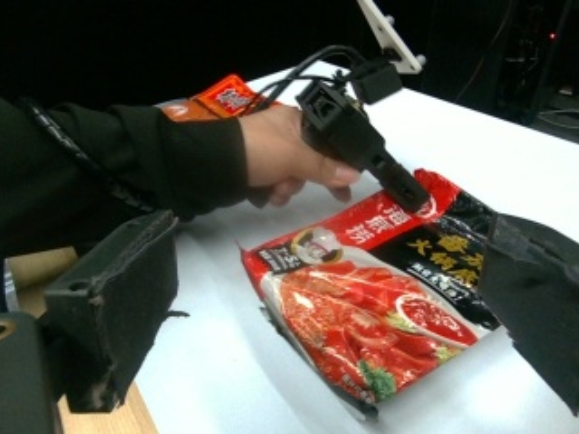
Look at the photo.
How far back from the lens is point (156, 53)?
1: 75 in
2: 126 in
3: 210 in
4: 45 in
4: 45 in
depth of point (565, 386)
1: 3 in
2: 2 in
1: 3 in
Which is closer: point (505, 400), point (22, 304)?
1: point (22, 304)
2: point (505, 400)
2: point (505, 400)
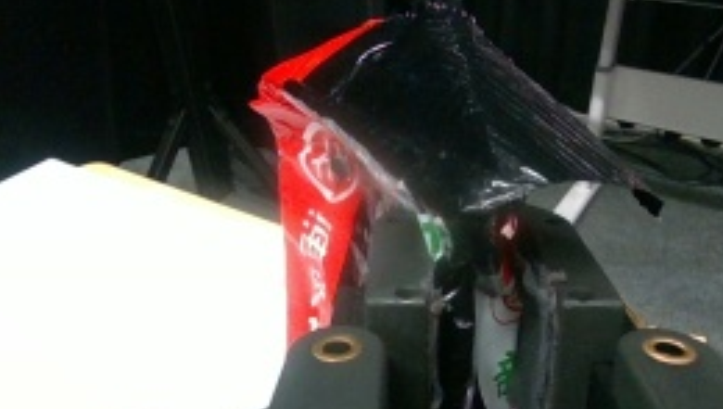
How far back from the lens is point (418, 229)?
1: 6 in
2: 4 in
2: 4 in
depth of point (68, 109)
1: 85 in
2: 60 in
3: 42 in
2: 60 in
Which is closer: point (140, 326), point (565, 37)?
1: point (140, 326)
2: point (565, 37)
1: point (140, 326)
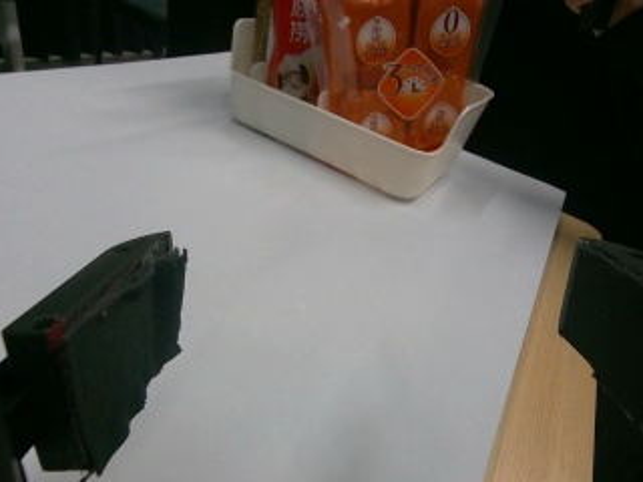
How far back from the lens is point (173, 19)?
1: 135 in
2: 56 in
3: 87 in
2: 56 in
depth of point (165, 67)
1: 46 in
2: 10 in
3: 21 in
3: 21 in
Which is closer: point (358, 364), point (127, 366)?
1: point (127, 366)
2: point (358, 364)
1: point (127, 366)
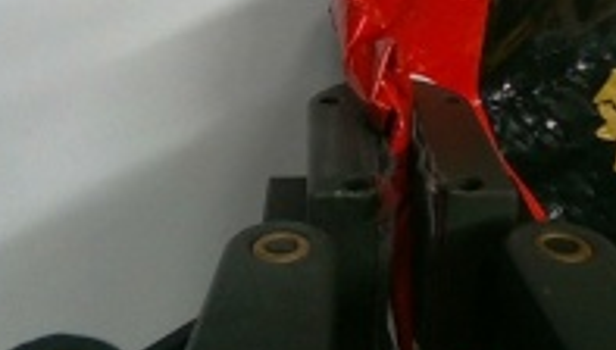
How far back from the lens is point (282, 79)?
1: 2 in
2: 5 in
2: 5 in
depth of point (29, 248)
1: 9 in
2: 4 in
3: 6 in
2: 4 in
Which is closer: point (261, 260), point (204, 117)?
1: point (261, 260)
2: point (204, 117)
1: point (261, 260)
